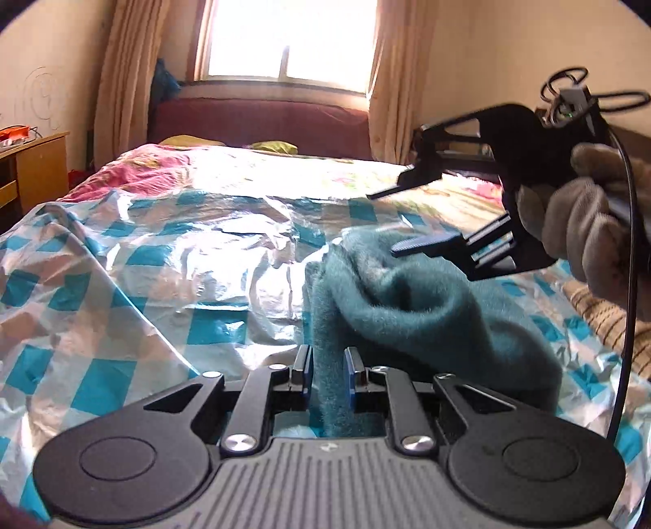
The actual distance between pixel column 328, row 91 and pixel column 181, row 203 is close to 1.956 meters.
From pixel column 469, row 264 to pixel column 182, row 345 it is 0.247 meters.
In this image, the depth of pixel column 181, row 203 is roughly 0.497 meters.
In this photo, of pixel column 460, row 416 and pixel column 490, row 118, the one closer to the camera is pixel column 460, row 416.
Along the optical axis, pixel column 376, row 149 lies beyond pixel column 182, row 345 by 1.746 meters.
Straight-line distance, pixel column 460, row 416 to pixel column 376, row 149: 2.176 meters.
